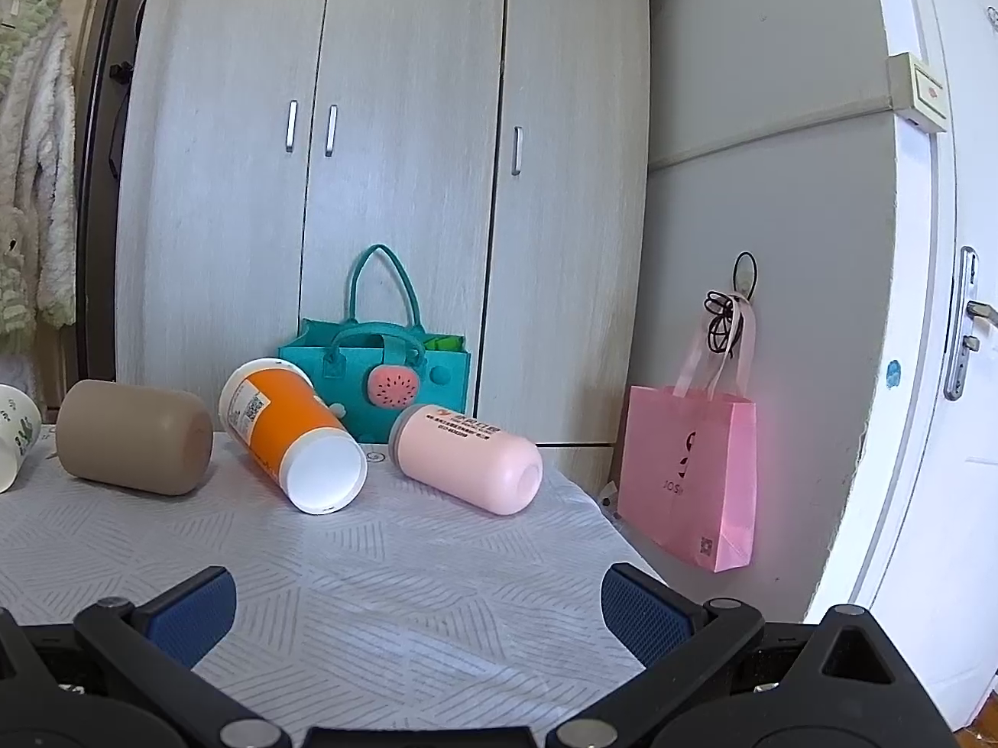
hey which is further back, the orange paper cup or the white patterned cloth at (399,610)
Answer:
It's the orange paper cup.
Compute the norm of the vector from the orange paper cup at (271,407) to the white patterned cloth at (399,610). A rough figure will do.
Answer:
That's roughly 187 millimeters.
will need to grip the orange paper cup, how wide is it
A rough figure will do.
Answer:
Roughly 61 millimeters.
